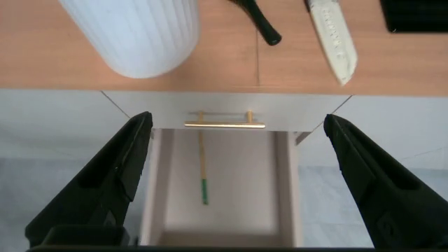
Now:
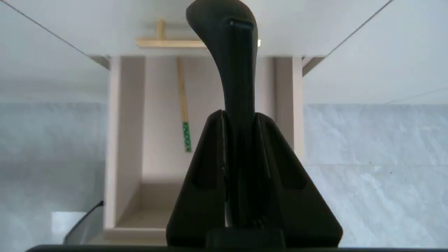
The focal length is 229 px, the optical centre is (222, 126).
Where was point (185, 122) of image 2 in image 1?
[203, 179]
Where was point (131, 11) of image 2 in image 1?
[188, 107]
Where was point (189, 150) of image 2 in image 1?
[206, 202]
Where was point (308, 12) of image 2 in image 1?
[293, 109]
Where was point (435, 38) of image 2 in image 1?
[381, 123]
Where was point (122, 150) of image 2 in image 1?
[156, 199]
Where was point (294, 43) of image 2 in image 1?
[287, 124]
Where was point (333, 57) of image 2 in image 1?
[316, 132]
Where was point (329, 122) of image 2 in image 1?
[327, 183]
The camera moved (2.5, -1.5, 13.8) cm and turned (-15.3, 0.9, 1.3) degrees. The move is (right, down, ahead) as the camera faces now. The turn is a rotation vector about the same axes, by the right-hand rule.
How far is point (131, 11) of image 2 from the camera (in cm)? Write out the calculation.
In image 1: (188, 107)
Lens distortion: small
Corrected for the turn = (188, 107) rotated by (15.3, -0.9, -1.3) degrees = (181, 43)
Disparity in x = 181 − 131 = 50 px
Pixels from centre = 181 − 222 = -41 px
Depth = (focal length × move right − pixels from centre × move ahead) ÷ disparity = (229 × 2.5 − (-41) × 13.8) ÷ 50 = (572.5 − (-565.8)) ÷ 50 = 1138.3 ÷ 50 = 22.8 cm
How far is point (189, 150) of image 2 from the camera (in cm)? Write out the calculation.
In image 1: (206, 202)
Lens distortion: small
Corrected for the turn = (206, 202) rotated by (15.3, -0.9, -1.3) degrees = (204, 139)
Disparity in x = 204 − 189 = 15 px
Pixels from centre = 204 − 222 = -18 px
Depth = (focal length × move right − pixels from centre × move ahead) ÷ disparity = (229 × 2.5 − (-18) × 13.8) ÷ 15 = (572.5 − (-248.4)) ÷ 15 = 820.9 ÷ 15 = 54.7 cm
